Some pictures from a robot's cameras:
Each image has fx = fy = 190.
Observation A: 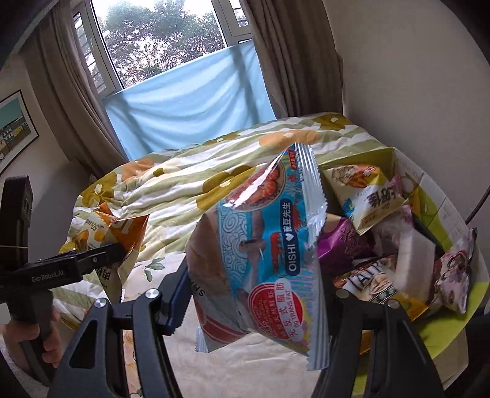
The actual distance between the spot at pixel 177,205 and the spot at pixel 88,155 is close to 105.7 centimetres.
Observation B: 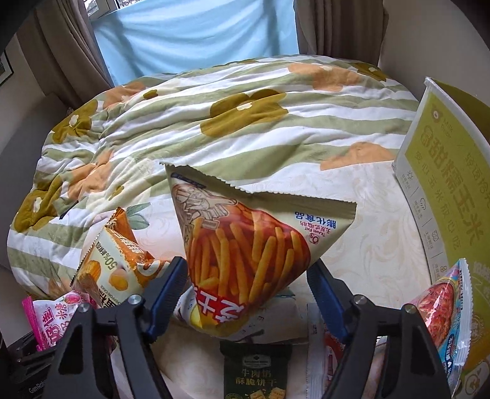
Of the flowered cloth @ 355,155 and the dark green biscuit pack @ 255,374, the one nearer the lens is the dark green biscuit pack.
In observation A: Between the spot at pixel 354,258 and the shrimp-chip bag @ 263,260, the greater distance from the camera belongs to the spot at pixel 354,258.
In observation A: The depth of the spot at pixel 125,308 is 6.5 centimetres.
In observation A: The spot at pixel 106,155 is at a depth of 111.5 centimetres.
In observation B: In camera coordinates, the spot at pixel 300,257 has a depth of 8.6 centimetres.
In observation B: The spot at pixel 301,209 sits 9.8 centimetres from the camera.
